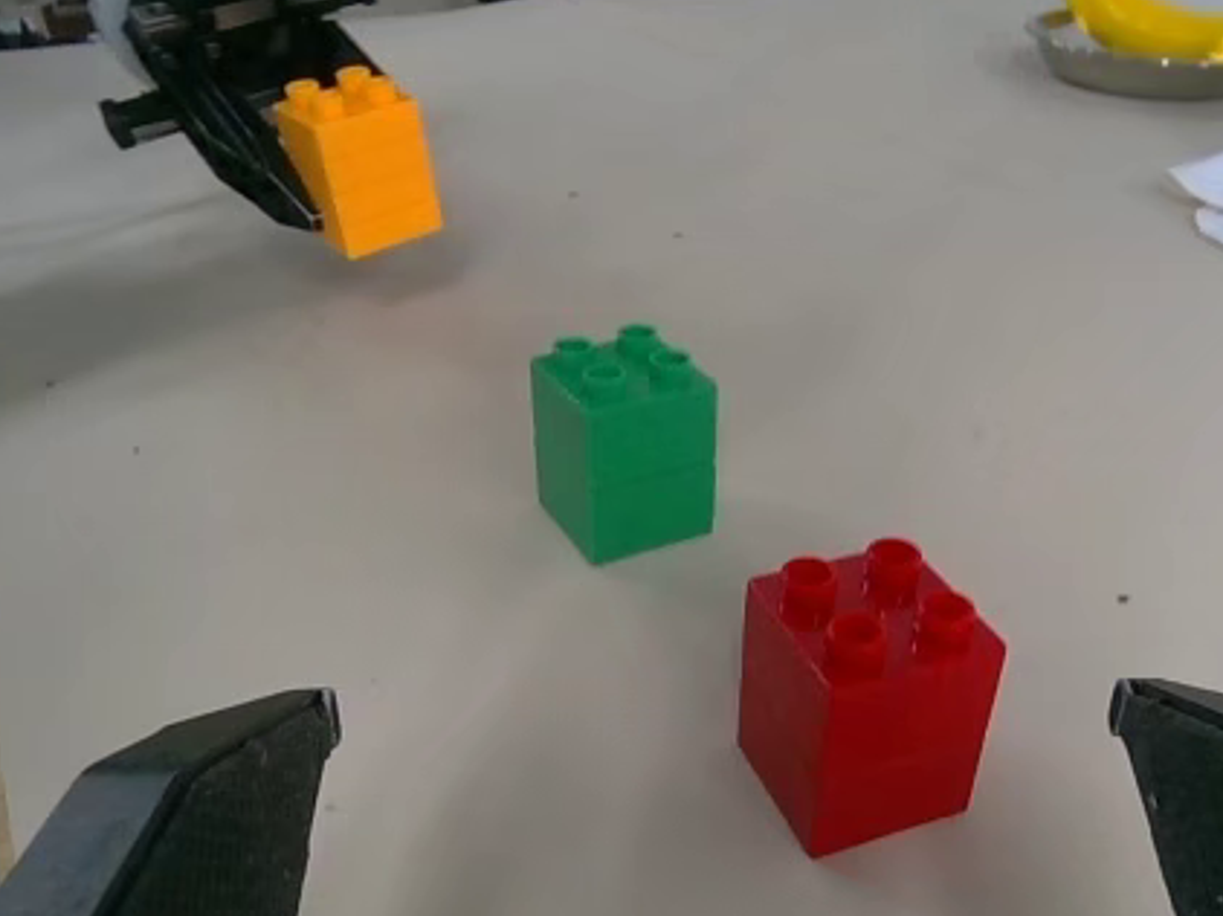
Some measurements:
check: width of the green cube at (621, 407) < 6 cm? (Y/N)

Y

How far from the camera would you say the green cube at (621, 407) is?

Roughly 23.4 cm from the viewpoint.

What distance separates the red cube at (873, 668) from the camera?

It's roughly 16.7 cm from the lens.

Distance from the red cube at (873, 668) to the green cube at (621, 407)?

I'd say 9.3 cm.

